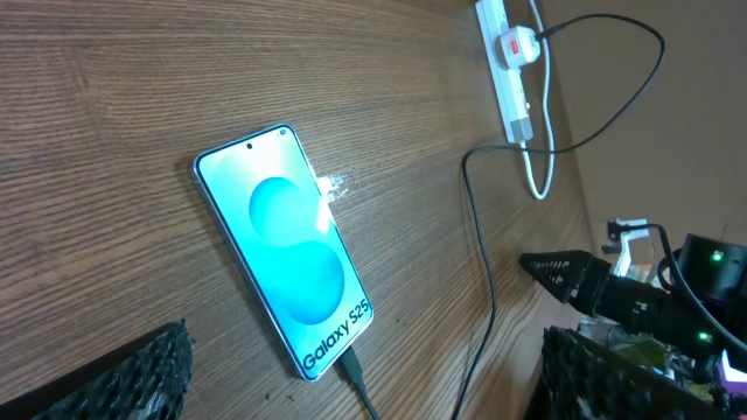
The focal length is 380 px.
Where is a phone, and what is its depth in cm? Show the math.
Pixel: (255, 176)
Edge pixels: (237, 141), (342, 350)
Size in the image = √((342 - 237)² + (350 - 141)²) = 234 px
True size ≈ 14.3 cm
Distance from the camera = focal length · true size / size in the image = 380 · 14.3 / 234 = 23.2 cm
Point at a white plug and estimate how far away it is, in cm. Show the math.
Pixel: (519, 46)
Edge pixels: (513, 28), (524, 64)
Size in the image = √((524 - 513)² + (64 - 28)²) = 38 px
True size ≈ 4.8 cm
Distance from the camera = focal length · true size / size in the image = 380 · 4.8 / 38 = 48.0 cm
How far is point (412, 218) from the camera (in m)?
0.336
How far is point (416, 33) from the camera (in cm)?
38.5
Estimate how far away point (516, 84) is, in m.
0.530
